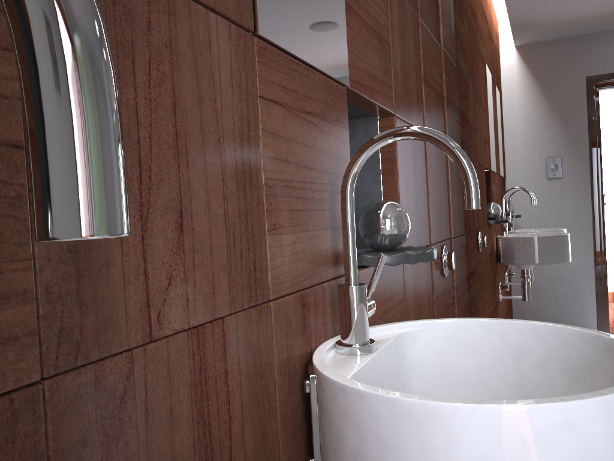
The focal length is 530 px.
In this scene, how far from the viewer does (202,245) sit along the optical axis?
0.52 m

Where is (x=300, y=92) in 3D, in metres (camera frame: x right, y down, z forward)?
(-0.01, -0.19, 0.74)

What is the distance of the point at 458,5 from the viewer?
6.65 feet

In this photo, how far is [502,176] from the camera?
1990 mm

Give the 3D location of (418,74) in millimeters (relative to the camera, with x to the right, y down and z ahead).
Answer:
(306, -428, 1457)

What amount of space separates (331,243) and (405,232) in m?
0.25

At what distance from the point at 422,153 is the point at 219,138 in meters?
1.00

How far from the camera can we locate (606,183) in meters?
1.85

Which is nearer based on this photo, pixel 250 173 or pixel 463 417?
pixel 463 417

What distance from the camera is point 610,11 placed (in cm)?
182

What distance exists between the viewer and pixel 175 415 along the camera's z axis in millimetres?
471

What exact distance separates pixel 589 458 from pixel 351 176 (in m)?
0.43

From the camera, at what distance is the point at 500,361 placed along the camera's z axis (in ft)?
2.83

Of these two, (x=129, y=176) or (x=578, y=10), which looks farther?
(x=578, y=10)

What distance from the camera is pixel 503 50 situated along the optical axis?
1.97 meters

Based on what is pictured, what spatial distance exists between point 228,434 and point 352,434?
13cm

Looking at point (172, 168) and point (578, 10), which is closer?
point (172, 168)

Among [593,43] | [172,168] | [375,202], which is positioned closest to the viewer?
[172,168]

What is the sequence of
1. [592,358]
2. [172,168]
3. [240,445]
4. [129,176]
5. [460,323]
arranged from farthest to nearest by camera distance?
[460,323], [592,358], [240,445], [172,168], [129,176]

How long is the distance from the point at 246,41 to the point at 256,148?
123mm

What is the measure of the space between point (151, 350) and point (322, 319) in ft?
1.20

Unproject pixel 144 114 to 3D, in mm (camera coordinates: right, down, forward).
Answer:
(-138, -98, 451)

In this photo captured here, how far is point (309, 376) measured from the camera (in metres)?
0.66
